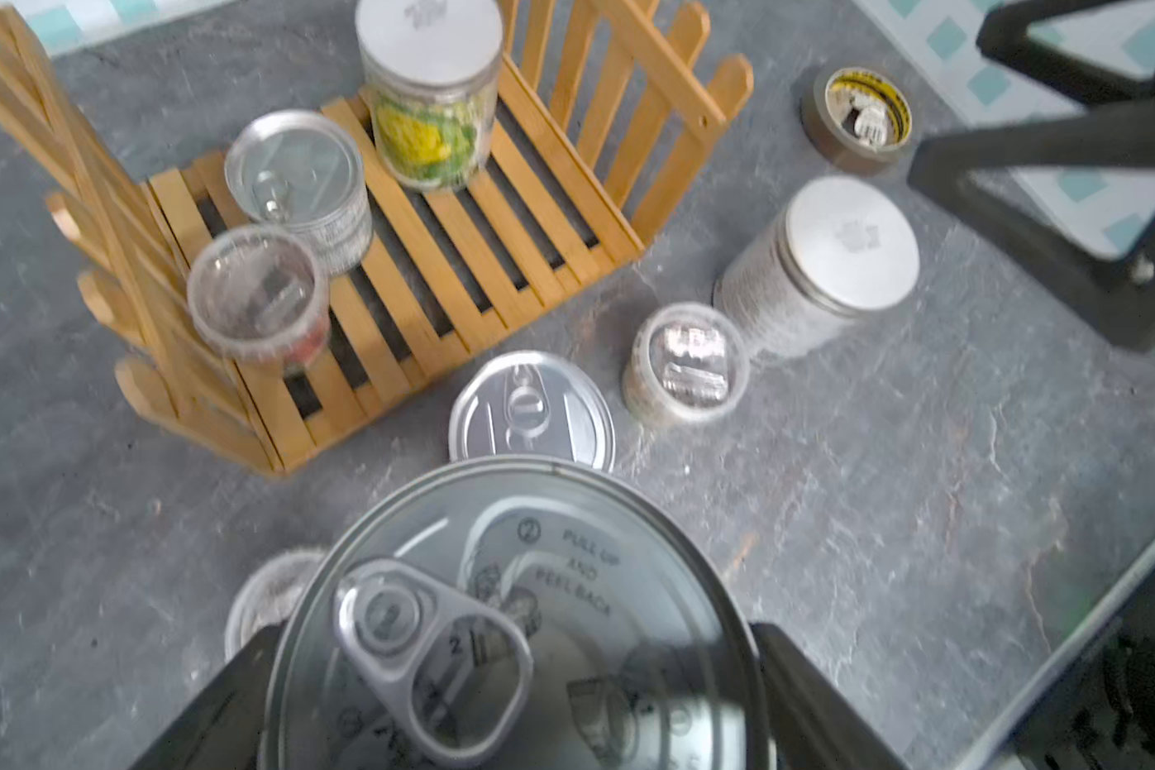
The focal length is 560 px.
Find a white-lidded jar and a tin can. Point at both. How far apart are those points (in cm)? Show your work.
White-lidded jar: at (829, 269), depth ≈ 32.1 cm
Tin can: at (631, 765), depth ≈ 8.2 cm
Gap in the image plane ≈ 19.5 cm
Depth gap = 32.1 − 8.2 = 23.9 cm
Distance = √(gap in the image plane² + depth gap²) = √(19.5² + 23.9²) = 30.8 cm
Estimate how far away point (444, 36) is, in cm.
31.5
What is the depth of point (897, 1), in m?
0.585
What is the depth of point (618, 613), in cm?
8.6
